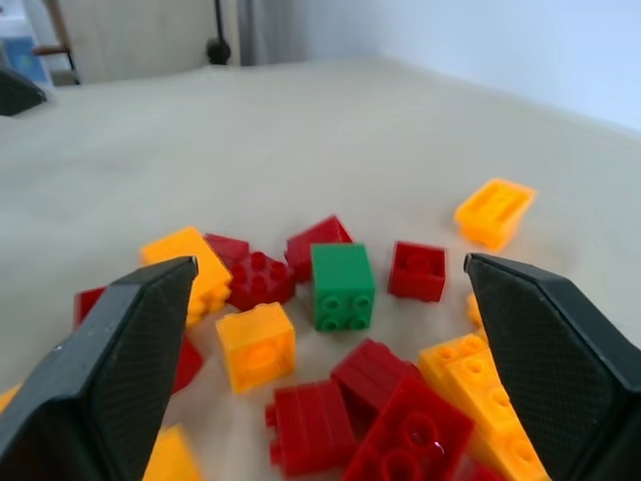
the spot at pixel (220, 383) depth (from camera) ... 191 millimeters.
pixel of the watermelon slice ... Not in the image.
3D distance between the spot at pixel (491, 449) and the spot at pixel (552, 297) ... 103 millimeters.
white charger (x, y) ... No white charger in this image.
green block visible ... Y.
